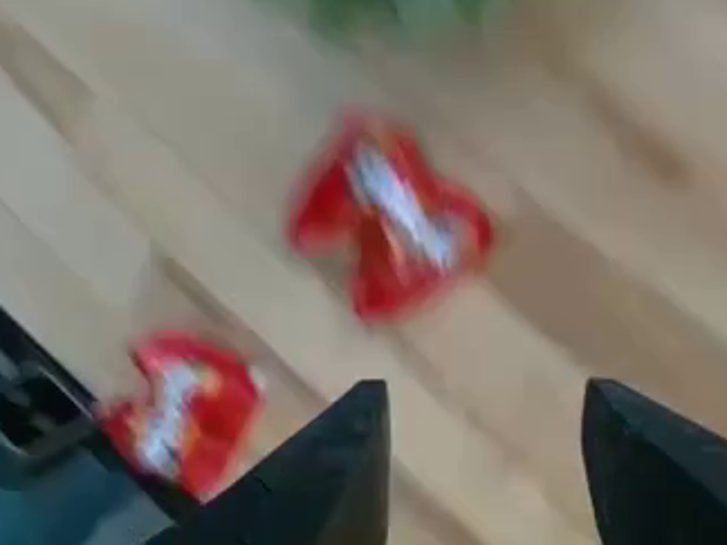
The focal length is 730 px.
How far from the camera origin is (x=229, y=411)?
0.348 m

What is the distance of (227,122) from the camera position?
1.076 feet

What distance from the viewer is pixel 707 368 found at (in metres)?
0.261

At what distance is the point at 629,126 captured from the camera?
0.259 m

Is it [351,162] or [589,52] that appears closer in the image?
[589,52]

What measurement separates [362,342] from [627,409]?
233mm

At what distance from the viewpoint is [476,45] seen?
0.907 ft

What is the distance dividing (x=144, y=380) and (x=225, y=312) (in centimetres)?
5.0

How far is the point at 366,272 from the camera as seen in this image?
11.79 inches

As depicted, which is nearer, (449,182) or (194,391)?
(449,182)

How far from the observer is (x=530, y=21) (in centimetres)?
26.7

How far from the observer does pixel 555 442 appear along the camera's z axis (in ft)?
0.956

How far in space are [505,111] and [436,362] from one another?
10.7 cm

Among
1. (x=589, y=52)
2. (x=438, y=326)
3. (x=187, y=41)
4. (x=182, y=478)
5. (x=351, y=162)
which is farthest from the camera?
(x=182, y=478)

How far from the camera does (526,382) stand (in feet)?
0.957

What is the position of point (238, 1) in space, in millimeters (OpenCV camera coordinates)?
(-52, -115, 315)

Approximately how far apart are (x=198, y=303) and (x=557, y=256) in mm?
171

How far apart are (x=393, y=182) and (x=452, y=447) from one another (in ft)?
0.385

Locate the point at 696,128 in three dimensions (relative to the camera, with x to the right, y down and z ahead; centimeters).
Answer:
(11.8, -5.1, 24.9)

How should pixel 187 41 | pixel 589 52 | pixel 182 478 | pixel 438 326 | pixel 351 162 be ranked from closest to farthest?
pixel 589 52
pixel 351 162
pixel 438 326
pixel 187 41
pixel 182 478

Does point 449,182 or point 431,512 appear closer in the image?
point 449,182

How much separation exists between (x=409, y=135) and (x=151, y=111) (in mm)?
127

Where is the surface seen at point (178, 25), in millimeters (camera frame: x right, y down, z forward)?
(-80, -108, 329)
